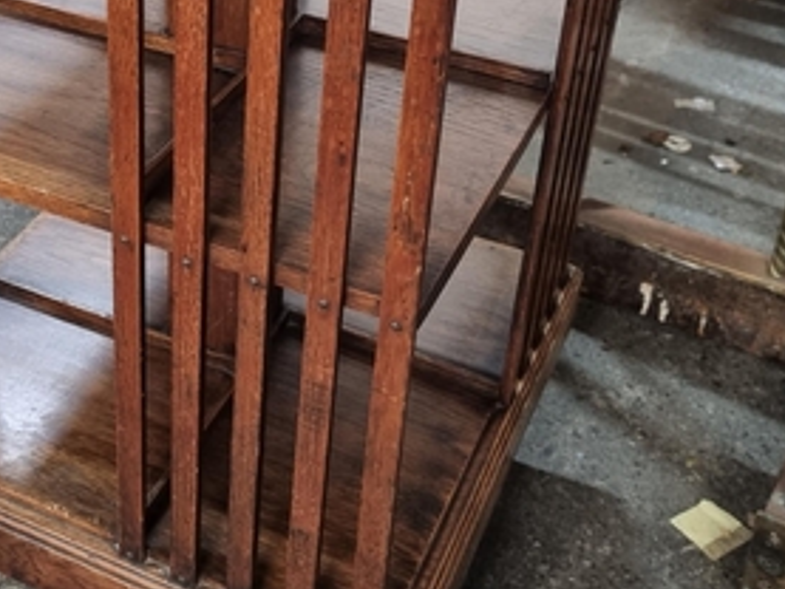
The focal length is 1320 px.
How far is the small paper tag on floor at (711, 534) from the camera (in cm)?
150.0
